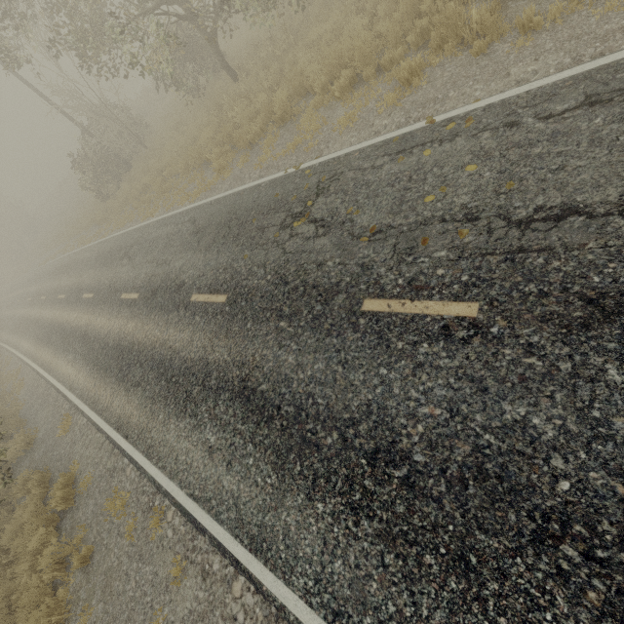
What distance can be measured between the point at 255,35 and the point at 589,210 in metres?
18.4

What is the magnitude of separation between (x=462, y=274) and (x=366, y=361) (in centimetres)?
160

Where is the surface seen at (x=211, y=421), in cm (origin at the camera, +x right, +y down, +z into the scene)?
(-178, 193, 549)

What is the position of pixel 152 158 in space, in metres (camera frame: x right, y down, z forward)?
(-9.79, -9.43, 19.16)

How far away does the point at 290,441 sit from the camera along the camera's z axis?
14.2 feet

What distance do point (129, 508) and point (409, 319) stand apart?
6.61m

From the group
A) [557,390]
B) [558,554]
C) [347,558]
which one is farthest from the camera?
[347,558]

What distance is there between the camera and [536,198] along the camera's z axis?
3.65 metres

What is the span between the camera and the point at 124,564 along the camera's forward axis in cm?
563

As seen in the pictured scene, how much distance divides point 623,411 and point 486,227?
2327mm

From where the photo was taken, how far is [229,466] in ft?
15.8

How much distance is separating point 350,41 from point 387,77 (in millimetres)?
2253

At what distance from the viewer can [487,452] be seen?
2.92 m

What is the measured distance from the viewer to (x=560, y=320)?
300 cm

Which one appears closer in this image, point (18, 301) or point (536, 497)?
point (536, 497)

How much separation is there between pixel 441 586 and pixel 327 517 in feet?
4.23

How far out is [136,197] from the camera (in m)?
17.1

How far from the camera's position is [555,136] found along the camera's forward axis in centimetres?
388

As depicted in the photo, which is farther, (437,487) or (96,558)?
(96,558)

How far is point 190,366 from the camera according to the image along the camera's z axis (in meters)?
6.56

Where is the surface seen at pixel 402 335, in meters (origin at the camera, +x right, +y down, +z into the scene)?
(1.13, 0.30, 3.93)

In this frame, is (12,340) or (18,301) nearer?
(12,340)

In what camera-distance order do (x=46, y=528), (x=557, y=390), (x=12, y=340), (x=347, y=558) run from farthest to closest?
1. (x=12, y=340)
2. (x=46, y=528)
3. (x=347, y=558)
4. (x=557, y=390)
